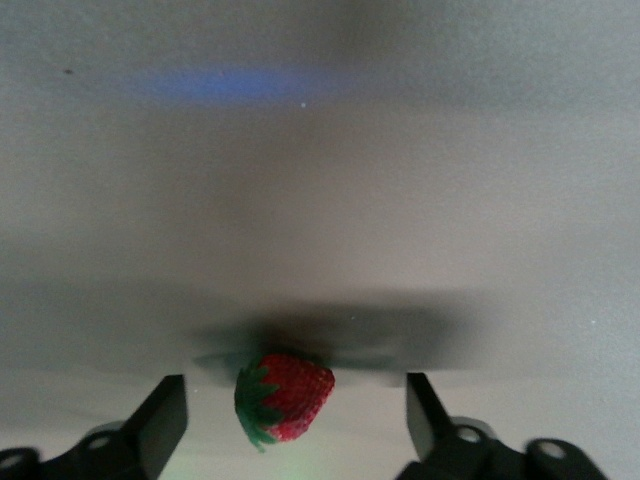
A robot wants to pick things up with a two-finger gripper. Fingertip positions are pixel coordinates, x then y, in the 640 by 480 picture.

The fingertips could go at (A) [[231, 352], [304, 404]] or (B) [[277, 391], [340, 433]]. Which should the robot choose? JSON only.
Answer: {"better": "A", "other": "finger_hits_object"}

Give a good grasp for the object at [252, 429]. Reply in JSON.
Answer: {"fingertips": [[209, 371], [359, 385]]}

